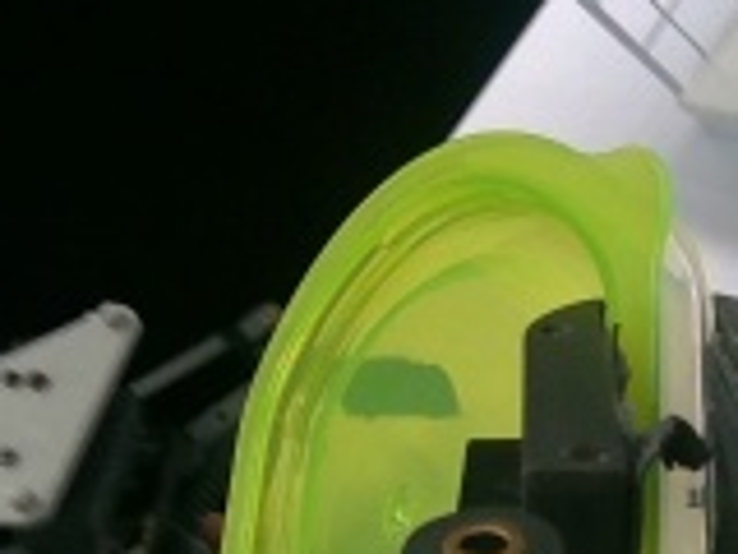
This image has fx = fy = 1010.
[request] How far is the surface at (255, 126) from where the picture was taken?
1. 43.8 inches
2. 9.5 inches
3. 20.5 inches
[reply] 1. 43.8 inches
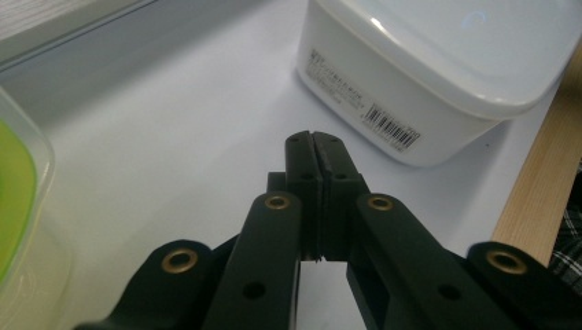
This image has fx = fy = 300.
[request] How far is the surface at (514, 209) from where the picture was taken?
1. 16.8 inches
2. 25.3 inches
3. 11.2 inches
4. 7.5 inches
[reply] 4. 7.5 inches
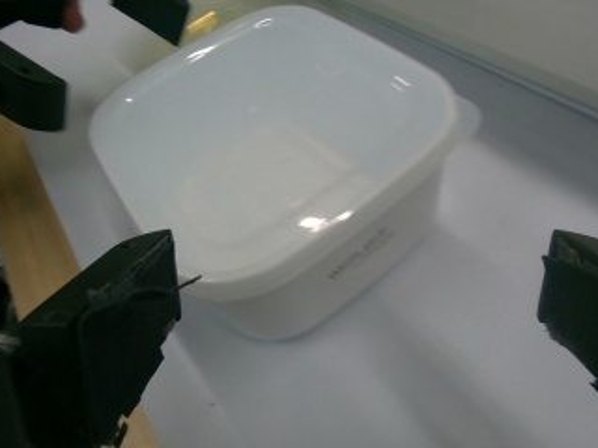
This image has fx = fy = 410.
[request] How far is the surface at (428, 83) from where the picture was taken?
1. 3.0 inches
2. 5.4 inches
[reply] 2. 5.4 inches
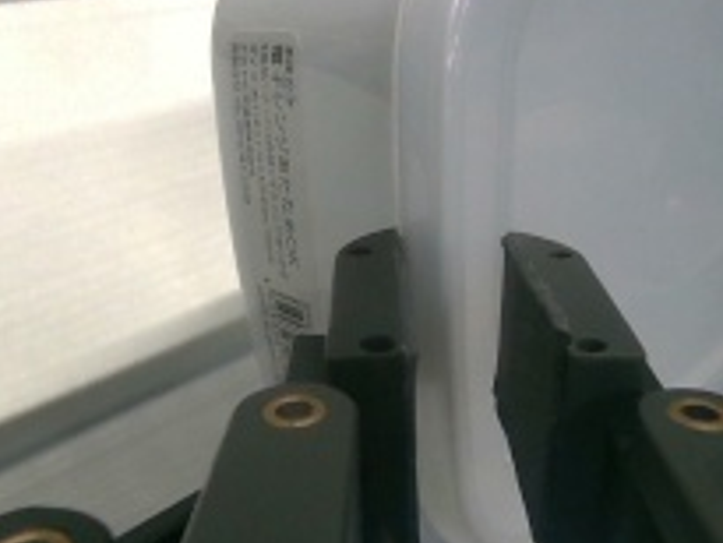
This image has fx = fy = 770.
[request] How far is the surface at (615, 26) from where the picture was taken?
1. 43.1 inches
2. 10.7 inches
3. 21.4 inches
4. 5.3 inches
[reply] 4. 5.3 inches
